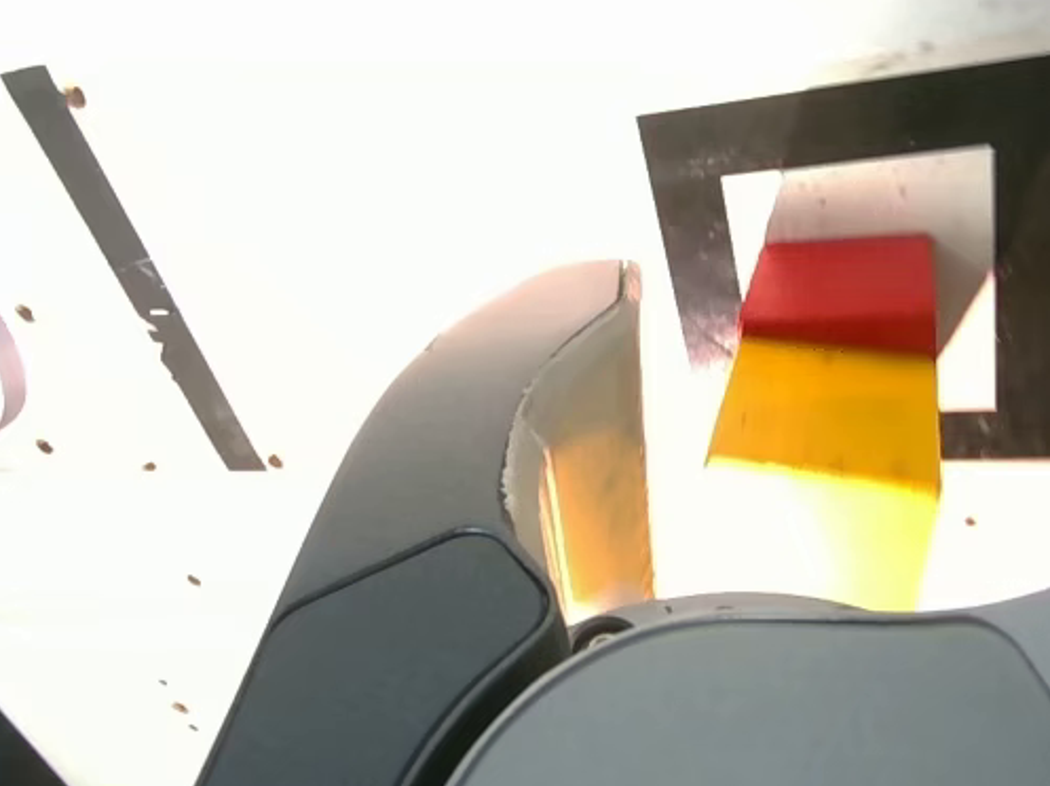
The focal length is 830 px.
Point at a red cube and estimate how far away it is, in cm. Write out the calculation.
Pixel: (848, 294)
Opposite edges: (753, 277), (937, 297)
Apparent size = √((937 − 753)² + (297 − 277)²) = 185 px
Actual size ≈ 4.2 cm
Depth = focal length × actual size / apparent size = 830 × 4.2 / 185 = 18.8 cm
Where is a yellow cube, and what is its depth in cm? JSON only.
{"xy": [831, 440], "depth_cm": 14.6}
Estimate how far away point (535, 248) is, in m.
0.224
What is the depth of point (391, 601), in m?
0.069
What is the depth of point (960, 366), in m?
0.209
